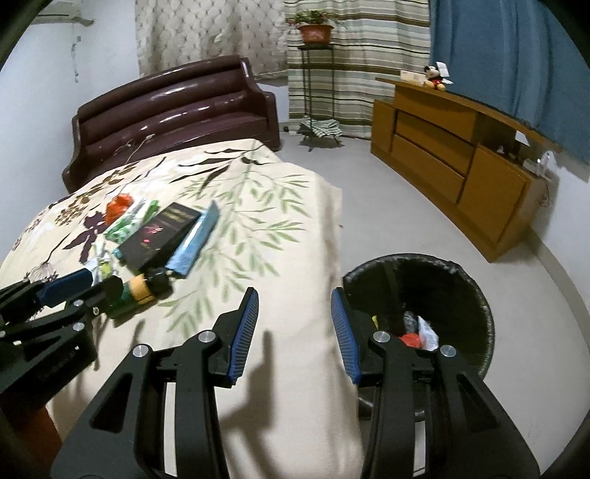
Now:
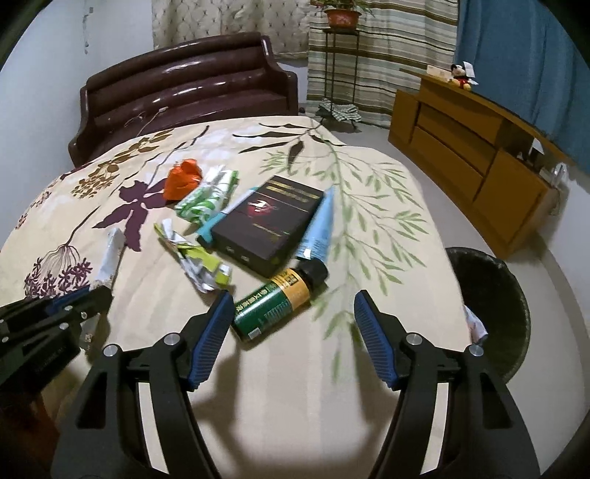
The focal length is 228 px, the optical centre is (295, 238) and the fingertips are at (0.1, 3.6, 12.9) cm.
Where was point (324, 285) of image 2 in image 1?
[171, 291]
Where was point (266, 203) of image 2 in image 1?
[156, 226]
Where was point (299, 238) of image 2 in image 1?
[172, 253]
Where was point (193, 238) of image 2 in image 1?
[114, 255]
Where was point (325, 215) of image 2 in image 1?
[195, 232]
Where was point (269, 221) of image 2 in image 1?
[151, 240]
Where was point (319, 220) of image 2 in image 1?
[189, 237]
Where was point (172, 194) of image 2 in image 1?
[108, 222]
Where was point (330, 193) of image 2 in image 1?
[212, 213]
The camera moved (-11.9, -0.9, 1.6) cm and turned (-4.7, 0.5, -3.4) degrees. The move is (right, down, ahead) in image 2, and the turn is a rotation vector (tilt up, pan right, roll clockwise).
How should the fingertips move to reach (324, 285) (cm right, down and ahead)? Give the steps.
Match in image 1: (171, 291)
Lens distortion: too large to triangulate
Depth ~ 15.6 cm
Right of the camera = (x - centre x) * depth / focal length = (324 - 295) * 15.6 / 228 = 2.0 cm
Down from the camera = (y - centre y) * depth / focal length = (285 - 238) * 15.6 / 228 = 3.2 cm
From the fingertips = (right, down, depth) - fingertips = (2.0, 3.2, 15.6) - (0.1, 3.6, 12.9) = (1.9, -0.4, 2.7) cm
Between the fingers? no
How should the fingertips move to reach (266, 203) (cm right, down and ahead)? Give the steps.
Match in image 1: (156, 226)
Lens distortion: too large to triangulate
Depth ~ 18.2 cm
Right of the camera = (x - centre x) * depth / focal length = (266 - 295) * 18.2 / 228 = -2.3 cm
Down from the camera = (y - centre y) * depth / focal length = (203 - 238) * 18.2 / 228 = -2.8 cm
From the fingertips = (right, down, depth) - fingertips = (-2.3, -2.8, 18.2) - (0.1, 3.6, 12.9) = (-2.4, -6.4, 5.3) cm
Between the fingers? no
